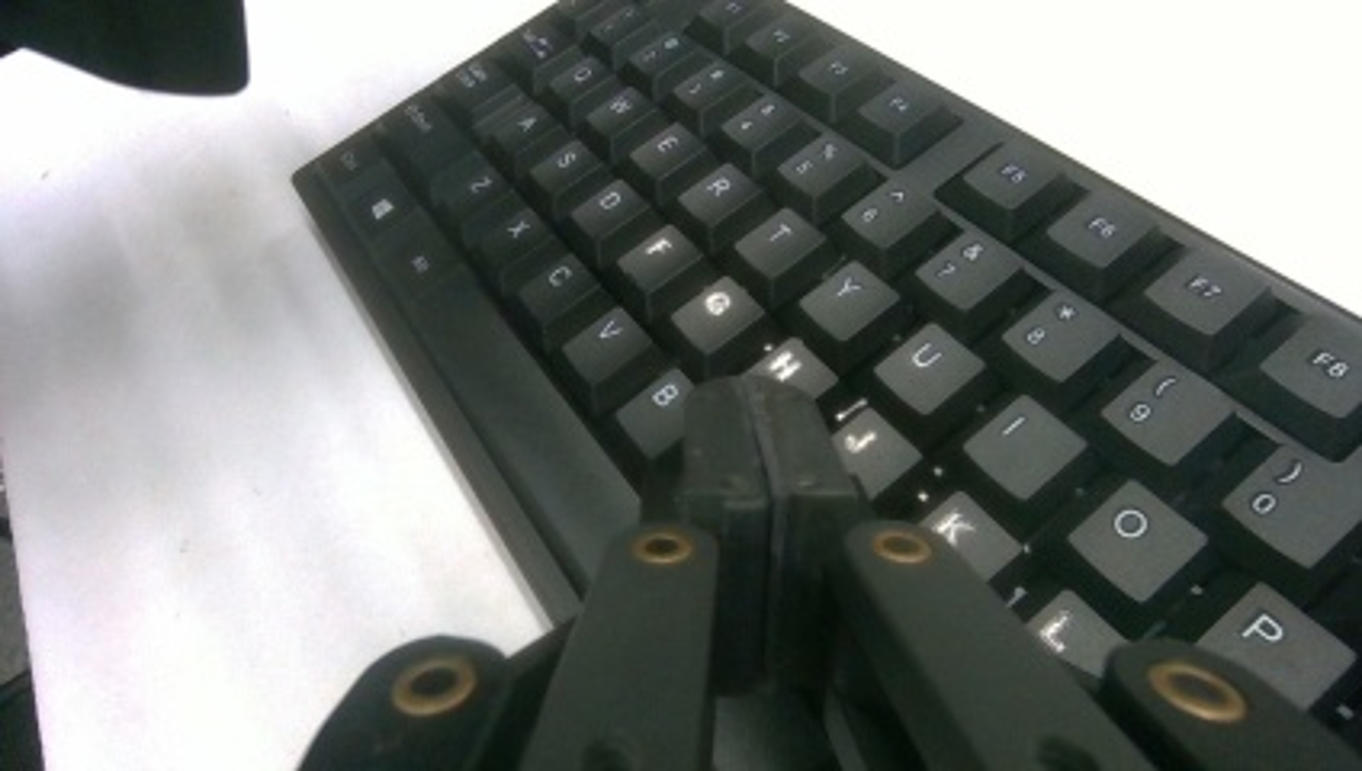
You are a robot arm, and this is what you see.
x, y, z in cm of the key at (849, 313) relative to the camera (x right, y up, z backward)?
[3.0, 1.3, -12.3]

